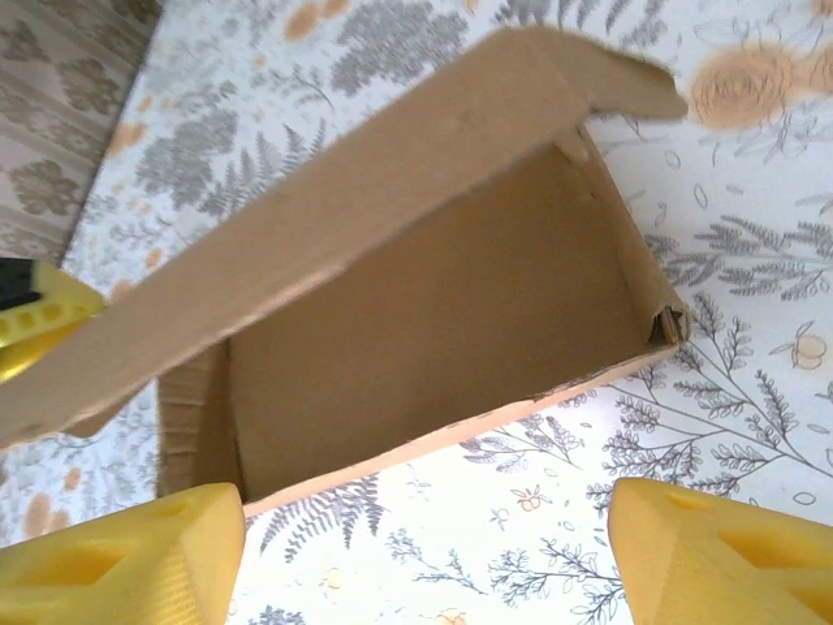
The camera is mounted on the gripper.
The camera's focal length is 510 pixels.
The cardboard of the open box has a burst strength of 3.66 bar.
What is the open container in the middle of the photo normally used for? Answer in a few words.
Holding or packing things
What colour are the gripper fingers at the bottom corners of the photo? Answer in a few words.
Yellow
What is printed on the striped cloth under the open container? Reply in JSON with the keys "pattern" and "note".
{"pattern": "leaves, sprigs and flowers", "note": "The cloth is not striped; it has a plant print."}
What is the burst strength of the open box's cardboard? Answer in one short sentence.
The cardboard's burst strength is 3.66 bar.
Quick sanity check: is the box at pixel (428, 324) closer than 4.6 inches to the end effector tips? (Y/N)
N
